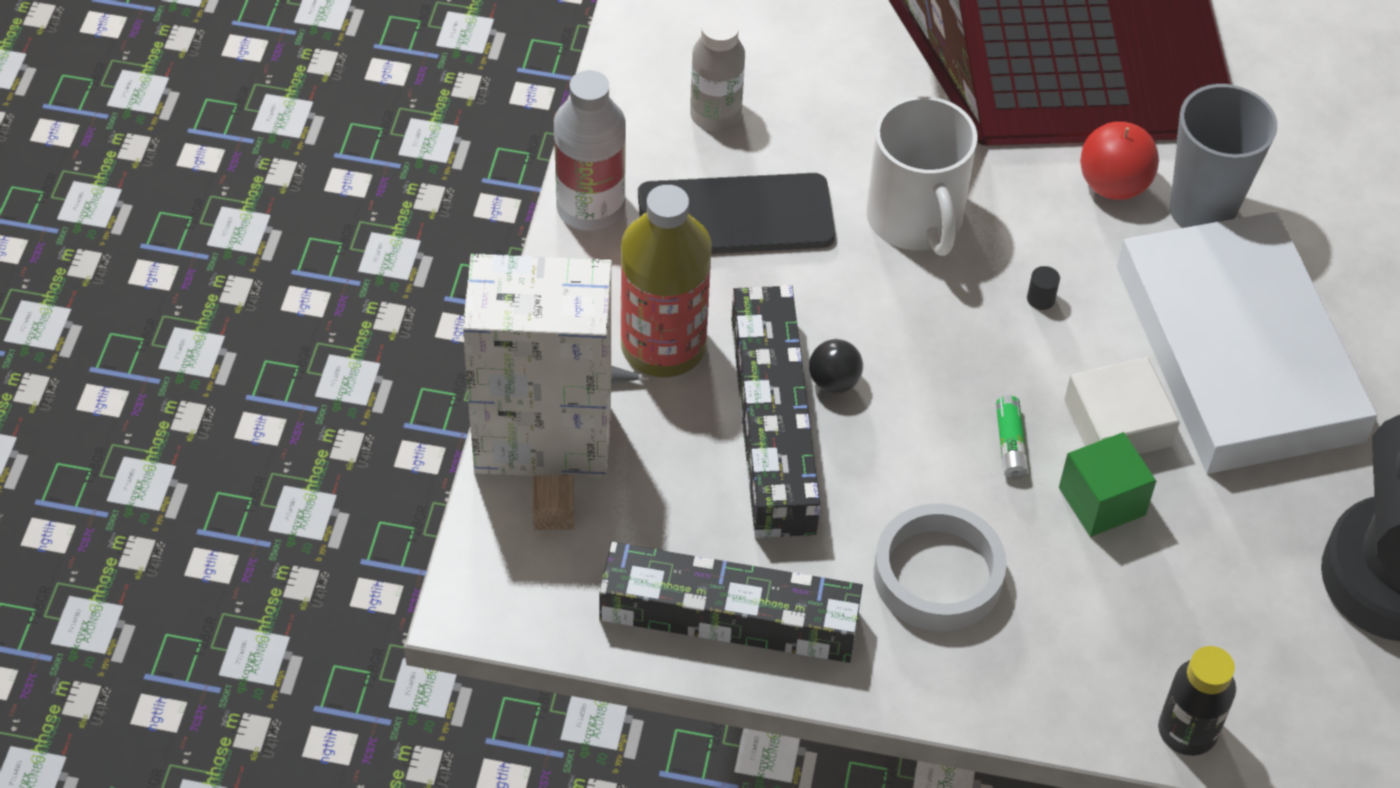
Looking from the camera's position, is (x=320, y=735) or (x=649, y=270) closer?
(x=649, y=270)

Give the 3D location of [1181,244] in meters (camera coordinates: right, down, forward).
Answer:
(0.377, -0.117, 2.037)

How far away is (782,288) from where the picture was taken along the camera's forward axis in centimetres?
199.3

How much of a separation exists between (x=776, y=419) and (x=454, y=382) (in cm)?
118.6

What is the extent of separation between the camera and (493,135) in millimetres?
3279

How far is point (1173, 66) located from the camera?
218.0 centimetres

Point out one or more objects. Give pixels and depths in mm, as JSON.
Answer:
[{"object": "cap", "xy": [1043, 287], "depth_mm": 2019}, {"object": "bottle", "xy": [665, 286], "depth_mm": 1900}]

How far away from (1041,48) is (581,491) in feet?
1.91

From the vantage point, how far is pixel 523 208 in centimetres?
321.2

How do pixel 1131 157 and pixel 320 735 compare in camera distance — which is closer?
pixel 1131 157

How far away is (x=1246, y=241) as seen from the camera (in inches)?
80.34

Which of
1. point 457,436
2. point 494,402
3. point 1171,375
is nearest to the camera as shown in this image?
point 494,402

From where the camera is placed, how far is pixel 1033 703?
183.8cm

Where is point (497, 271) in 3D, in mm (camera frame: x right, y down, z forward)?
(-142, -86, 1819)

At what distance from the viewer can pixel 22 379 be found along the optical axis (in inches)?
119.68

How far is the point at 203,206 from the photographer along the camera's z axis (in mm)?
3199

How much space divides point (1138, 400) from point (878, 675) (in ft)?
0.98

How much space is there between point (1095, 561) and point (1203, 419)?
0.14 metres
